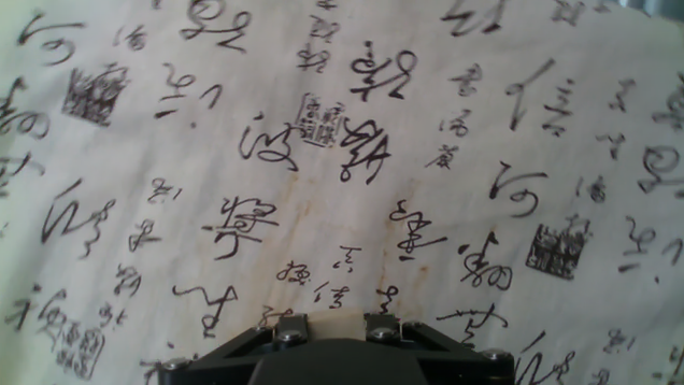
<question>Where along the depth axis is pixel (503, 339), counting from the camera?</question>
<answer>About 12.1 inches</answer>
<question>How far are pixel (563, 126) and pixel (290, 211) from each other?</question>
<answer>About 7.2 inches</answer>
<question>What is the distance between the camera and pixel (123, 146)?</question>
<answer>About 11.8 inches</answer>
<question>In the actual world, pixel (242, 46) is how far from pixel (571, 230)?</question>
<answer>About 9.4 inches</answer>
